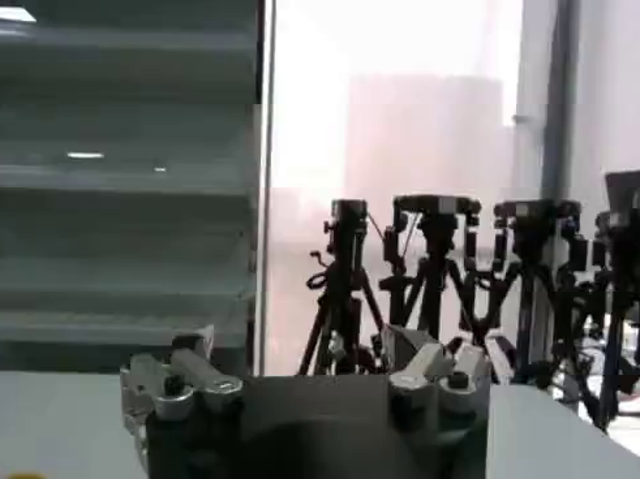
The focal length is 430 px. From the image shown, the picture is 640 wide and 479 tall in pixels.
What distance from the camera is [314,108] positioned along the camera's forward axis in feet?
5.11

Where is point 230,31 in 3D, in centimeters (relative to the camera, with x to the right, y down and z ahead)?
(-22.4, -51.4, 106.2)

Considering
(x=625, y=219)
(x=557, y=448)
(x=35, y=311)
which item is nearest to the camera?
(x=557, y=448)

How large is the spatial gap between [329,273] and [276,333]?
0.37m

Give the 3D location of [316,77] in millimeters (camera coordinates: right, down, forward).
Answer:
(-17, -578, 1553)

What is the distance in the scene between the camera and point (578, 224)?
1.11 m

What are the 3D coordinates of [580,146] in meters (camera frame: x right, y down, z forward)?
(0.973, -0.348, 1.677)

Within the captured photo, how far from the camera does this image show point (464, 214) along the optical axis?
1.25 metres

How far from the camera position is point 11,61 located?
43.82 inches

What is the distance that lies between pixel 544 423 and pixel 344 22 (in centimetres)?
146.2

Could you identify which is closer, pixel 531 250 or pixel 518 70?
pixel 531 250

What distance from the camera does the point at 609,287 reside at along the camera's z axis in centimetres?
128.7

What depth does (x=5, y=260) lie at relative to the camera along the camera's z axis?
1295 millimetres

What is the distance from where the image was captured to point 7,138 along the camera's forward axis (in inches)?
51.70

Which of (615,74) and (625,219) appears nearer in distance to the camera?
(625,219)

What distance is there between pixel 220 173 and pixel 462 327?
35.13 inches

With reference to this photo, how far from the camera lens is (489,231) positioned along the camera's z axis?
1.60 meters

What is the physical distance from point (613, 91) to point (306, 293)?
4.472ft

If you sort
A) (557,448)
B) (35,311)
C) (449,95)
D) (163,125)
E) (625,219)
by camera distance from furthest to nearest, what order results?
(449,95) → (163,125) → (625,219) → (35,311) → (557,448)

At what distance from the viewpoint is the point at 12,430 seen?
1.332 feet

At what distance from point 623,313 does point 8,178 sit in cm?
163.5

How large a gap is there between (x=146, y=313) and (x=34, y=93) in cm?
82.2

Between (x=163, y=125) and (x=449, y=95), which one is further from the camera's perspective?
(x=449, y=95)
